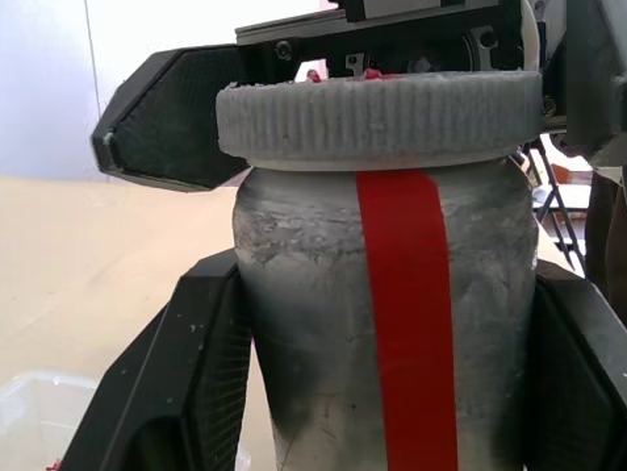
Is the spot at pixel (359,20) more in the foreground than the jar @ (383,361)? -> no
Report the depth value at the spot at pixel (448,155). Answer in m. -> 0.065 metres
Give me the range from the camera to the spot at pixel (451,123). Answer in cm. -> 6.4 centimetres
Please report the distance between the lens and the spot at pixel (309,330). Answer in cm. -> 7.3 centimetres
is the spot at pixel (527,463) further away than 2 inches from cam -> yes
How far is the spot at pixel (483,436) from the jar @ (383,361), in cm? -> 2.0 centimetres
